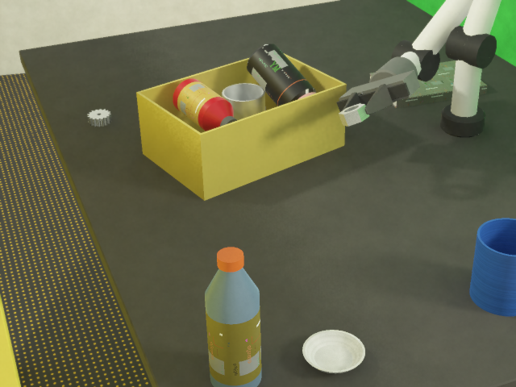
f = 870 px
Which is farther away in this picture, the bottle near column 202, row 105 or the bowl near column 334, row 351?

bottle

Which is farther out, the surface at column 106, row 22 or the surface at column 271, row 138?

surface at column 106, row 22

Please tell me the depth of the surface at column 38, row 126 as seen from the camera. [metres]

3.66

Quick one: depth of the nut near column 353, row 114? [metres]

1.33

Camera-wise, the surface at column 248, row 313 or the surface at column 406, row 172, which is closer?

surface at column 248, row 313

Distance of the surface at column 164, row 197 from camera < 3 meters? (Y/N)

Y

